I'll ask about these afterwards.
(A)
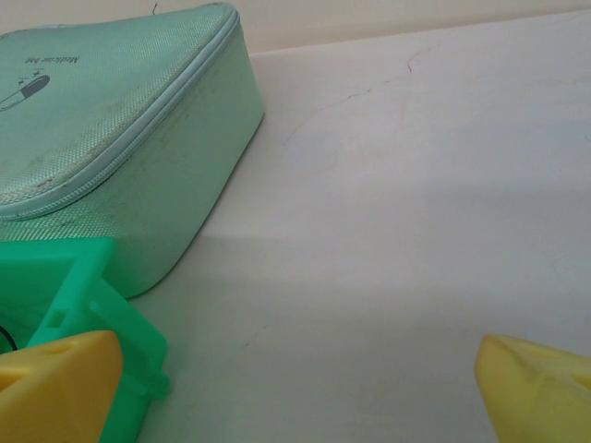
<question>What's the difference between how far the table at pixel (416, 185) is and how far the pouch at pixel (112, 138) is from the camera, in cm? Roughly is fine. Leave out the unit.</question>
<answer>7</answer>
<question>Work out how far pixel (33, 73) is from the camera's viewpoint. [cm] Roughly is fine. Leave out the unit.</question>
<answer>26</answer>
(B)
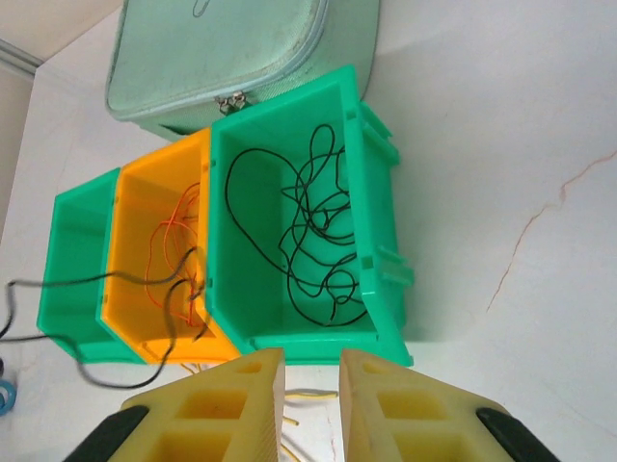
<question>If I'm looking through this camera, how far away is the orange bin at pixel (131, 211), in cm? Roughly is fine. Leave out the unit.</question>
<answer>34</answer>
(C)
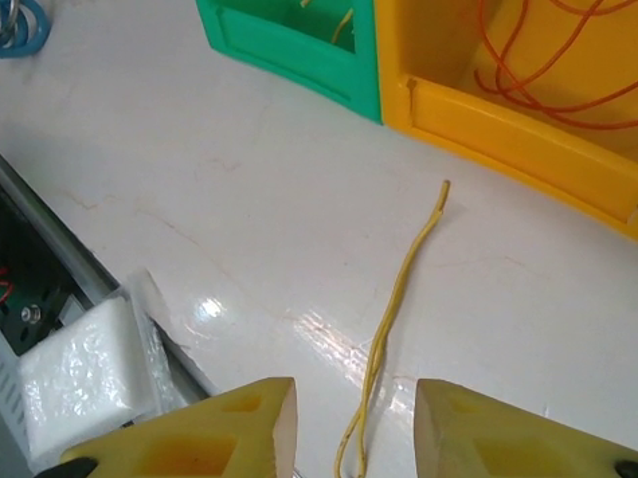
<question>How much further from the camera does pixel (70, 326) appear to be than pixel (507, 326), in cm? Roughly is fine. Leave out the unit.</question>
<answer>12</answer>
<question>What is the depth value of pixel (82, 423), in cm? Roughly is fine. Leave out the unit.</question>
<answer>32</answer>
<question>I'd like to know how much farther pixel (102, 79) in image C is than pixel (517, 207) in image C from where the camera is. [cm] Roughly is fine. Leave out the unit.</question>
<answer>16</answer>
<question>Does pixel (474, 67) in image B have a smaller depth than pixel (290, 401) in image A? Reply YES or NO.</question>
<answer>NO</answer>
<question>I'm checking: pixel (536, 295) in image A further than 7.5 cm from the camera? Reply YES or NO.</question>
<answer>YES</answer>
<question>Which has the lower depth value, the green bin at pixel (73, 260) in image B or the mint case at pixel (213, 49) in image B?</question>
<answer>mint case</answer>
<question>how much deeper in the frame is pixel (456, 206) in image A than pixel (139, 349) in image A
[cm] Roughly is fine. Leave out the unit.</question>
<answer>6</answer>
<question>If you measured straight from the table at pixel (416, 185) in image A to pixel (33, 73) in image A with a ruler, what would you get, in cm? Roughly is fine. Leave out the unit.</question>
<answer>28</answer>
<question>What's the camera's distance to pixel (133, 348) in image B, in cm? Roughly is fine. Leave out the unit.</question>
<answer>33</answer>
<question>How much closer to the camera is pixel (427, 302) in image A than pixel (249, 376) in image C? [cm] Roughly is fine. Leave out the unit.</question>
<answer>11</answer>
